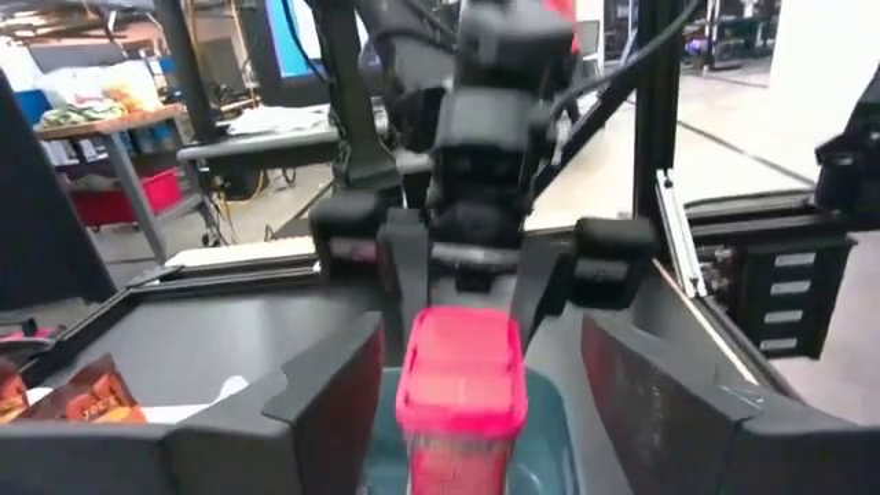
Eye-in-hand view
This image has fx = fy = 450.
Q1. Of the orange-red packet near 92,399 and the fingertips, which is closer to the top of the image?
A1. the fingertips

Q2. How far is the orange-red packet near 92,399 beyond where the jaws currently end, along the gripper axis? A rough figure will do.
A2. ~126 mm

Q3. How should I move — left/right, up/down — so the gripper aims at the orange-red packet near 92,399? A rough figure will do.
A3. 227 mm to the left and 123 mm down

